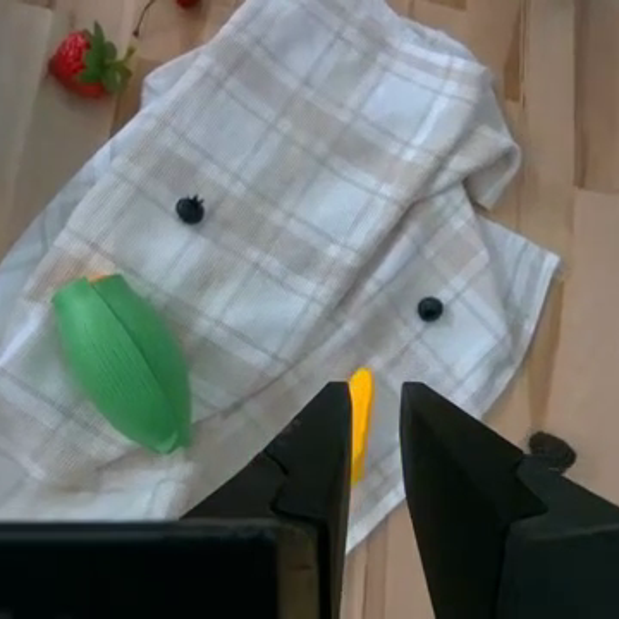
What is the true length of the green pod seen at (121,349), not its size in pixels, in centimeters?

about 9.0 centimeters

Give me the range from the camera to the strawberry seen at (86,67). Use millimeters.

about 306 millimeters

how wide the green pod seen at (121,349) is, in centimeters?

about 4.5 centimeters

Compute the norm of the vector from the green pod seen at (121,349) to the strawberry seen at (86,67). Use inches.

about 6.7 inches

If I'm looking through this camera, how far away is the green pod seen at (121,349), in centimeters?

about 24.5 centimeters

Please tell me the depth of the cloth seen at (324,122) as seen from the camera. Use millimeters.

about 337 millimeters

